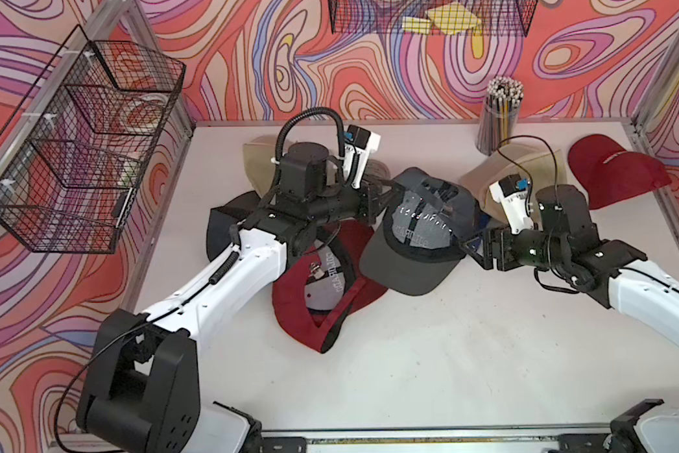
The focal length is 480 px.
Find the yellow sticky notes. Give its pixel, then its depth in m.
(450, 17), 0.923 m
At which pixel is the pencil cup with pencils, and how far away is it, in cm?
(500, 108), 104.6 cm
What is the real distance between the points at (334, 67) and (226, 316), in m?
0.75
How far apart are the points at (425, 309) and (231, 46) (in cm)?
72.4
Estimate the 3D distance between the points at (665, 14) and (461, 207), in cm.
65.9
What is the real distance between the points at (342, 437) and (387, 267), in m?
0.29
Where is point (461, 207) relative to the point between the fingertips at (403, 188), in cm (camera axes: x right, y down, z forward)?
10.2, 3.4, 2.2
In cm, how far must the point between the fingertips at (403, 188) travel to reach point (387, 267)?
17.7
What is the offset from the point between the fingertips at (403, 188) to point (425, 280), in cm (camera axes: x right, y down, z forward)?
4.6, 18.1, 11.3
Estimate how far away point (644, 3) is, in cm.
102.0
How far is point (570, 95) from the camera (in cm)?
122.1
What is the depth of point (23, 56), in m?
0.72
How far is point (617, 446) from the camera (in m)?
0.67
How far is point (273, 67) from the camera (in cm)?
114.9
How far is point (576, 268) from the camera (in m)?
0.63
